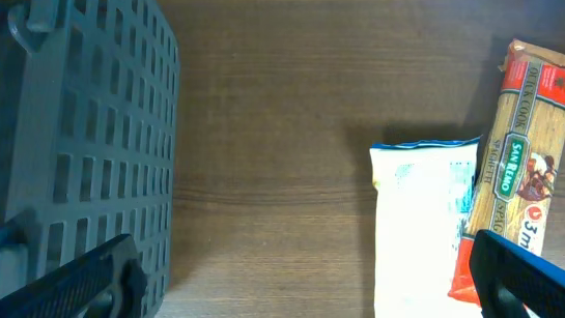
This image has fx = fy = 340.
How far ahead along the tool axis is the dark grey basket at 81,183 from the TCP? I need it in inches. 3.9 in
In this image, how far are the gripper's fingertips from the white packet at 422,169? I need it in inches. 12.4 in
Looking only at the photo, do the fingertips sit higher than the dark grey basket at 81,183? no
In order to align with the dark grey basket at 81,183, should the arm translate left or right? left
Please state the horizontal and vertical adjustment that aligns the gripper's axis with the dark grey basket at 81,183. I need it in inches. 5.5 in to the left, then 1.8 in down
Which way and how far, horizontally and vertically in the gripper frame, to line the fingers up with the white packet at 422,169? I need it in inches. 5.1 in to the right, then 5.3 in down
